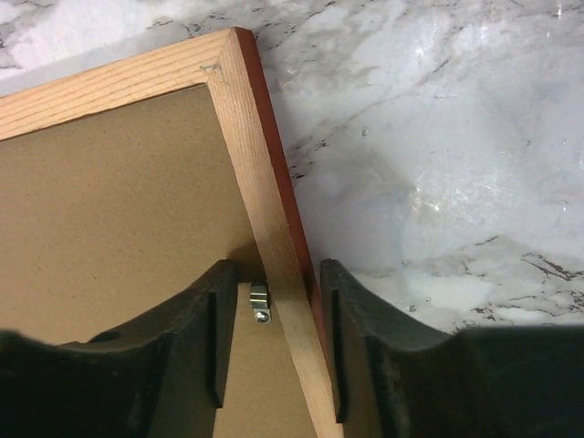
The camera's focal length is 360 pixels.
> What's the spatial distance between the spot at pixel column 168, row 419 and the spot at pixel column 264, row 253? Give it in millimetres. No need to be exact. Leave out the unit.
78
> Looking at this photo, what's the depth of the spot at pixel column 168, row 419? Give it in millimetres. No need to be exact. Leave out the unit.
68
> For this image, is the spot at pixel column 366, row 99 less than 50 millimeters away from the camera?
no
